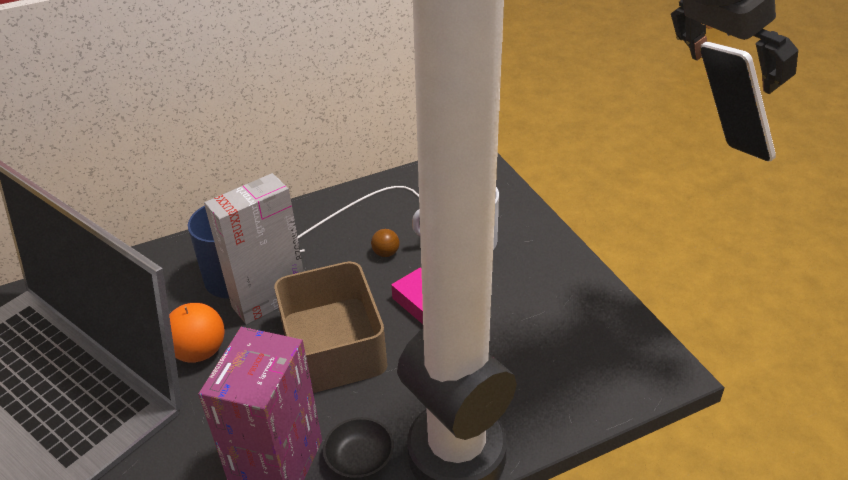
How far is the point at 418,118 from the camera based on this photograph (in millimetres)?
604

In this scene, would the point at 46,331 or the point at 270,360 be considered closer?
the point at 270,360

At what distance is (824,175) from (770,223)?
330 mm

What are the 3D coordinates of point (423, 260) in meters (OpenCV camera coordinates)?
(0.000, 0.017, 0.694)

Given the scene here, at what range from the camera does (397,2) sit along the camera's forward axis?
140.0cm

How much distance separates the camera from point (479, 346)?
746 mm

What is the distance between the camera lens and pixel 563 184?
2.569 m

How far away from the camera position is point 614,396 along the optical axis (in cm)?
95.3

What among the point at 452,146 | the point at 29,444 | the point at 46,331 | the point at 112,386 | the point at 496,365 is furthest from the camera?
the point at 46,331

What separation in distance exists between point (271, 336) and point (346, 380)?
0.616ft

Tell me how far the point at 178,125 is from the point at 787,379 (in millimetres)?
1509

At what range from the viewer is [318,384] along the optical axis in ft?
3.164

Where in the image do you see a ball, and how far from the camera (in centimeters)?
(385, 242), 112.4 centimeters

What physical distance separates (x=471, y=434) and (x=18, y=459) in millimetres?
508

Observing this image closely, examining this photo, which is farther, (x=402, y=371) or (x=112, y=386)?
(x=112, y=386)

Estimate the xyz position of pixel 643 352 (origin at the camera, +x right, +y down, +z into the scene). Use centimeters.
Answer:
(27.0, 13.8, 100.2)

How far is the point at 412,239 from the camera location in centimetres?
117.8

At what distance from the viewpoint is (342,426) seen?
2.999 ft

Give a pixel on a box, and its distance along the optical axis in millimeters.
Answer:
[255,243], 997 millimeters
